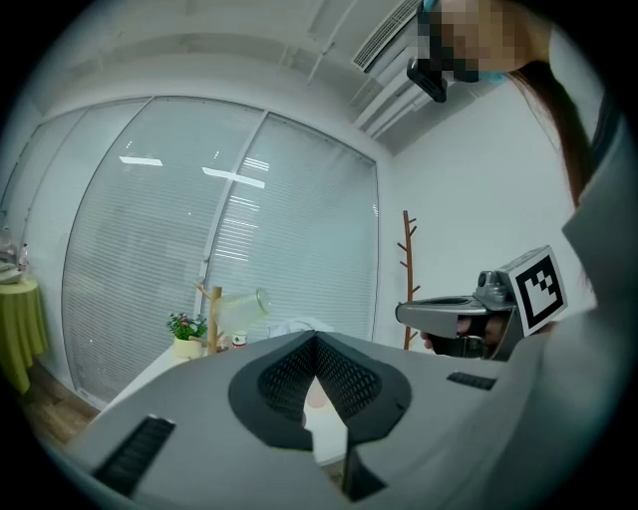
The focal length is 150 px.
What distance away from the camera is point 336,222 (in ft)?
3.196

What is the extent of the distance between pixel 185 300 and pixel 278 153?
3.296ft

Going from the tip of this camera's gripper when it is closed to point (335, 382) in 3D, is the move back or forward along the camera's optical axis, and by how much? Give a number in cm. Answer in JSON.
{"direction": "back", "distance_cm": 4.0}

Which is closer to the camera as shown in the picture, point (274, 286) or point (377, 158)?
point (274, 286)

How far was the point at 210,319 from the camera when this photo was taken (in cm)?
26.1

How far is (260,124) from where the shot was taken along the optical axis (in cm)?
83.2

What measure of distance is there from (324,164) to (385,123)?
89.5 cm

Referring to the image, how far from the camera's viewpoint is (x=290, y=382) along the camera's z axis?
6.6cm

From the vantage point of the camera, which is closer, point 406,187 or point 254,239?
point 254,239

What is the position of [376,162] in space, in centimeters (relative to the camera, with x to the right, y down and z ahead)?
(56.1, -88.2, 126.5)

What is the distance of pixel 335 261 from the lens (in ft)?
3.038

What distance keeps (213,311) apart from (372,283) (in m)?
0.980

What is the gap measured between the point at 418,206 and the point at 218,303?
1.414 m

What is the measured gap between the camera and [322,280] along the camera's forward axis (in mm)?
871

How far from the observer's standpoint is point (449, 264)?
31.83 inches

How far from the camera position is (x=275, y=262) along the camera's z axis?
30.47 inches

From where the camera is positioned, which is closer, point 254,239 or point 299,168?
point 254,239

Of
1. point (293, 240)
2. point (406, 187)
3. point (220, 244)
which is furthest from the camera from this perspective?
point (406, 187)

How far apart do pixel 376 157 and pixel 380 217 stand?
0.675m

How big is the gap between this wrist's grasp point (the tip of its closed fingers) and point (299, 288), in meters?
0.716

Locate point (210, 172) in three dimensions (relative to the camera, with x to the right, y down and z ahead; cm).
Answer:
(-59.6, -45.5, 67.4)

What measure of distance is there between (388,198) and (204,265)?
1428 millimetres

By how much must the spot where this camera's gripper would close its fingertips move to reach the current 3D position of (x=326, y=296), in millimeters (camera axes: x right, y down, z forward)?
(42, 195, 756)

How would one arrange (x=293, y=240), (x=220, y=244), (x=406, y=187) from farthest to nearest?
1. (x=406, y=187)
2. (x=293, y=240)
3. (x=220, y=244)

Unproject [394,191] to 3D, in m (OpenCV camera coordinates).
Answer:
(0.732, -0.603, 1.295)

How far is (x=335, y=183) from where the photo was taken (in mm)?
1026

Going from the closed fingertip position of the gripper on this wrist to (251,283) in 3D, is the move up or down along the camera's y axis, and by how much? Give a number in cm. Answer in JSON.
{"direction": "down", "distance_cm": 9.2}
